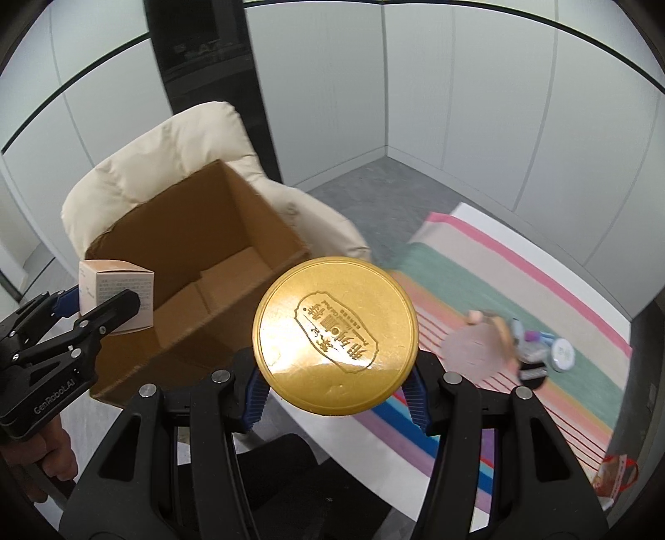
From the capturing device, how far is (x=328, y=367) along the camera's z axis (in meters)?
0.078

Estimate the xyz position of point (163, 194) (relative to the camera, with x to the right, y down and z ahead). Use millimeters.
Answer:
(-276, -110, 340)

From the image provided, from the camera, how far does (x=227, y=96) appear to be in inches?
31.41

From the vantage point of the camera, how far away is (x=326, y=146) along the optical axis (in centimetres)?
126.0

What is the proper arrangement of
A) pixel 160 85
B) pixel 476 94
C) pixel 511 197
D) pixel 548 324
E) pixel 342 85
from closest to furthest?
pixel 548 324 < pixel 160 85 < pixel 476 94 < pixel 511 197 < pixel 342 85

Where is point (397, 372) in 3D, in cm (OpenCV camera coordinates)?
(2.1, 3.6, 7.6)

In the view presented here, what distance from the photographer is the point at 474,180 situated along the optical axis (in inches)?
44.39

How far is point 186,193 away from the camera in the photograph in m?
0.369

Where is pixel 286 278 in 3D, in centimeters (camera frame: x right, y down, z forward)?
(-1.7, 0.6, 9.4)

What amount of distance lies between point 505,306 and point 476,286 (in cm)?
6.3

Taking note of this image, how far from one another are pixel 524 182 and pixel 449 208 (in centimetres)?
42.6

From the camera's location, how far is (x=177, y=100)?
0.681 metres

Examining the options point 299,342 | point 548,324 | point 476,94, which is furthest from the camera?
point 476,94

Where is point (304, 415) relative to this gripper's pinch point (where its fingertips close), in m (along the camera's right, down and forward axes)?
(-0.039, 0.163, 0.159)

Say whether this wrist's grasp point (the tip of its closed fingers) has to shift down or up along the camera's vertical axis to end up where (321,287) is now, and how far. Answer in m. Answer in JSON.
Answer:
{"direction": "up", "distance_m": 0.027}

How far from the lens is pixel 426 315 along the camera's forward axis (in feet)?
1.190

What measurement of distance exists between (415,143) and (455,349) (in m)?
1.322

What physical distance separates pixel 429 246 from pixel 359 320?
40.4 cm

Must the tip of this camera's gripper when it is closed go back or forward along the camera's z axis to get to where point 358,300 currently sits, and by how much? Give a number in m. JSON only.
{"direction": "back", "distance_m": 0.042}

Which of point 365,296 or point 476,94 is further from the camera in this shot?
point 476,94

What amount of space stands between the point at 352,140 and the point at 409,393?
1.459 metres

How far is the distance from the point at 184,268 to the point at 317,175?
1.046m

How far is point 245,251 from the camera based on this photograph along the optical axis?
52.6cm

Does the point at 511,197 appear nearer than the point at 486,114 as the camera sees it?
No

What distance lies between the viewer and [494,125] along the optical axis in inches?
33.52

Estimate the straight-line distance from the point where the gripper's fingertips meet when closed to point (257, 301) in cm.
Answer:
12.4

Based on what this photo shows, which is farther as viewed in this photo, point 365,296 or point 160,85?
point 160,85
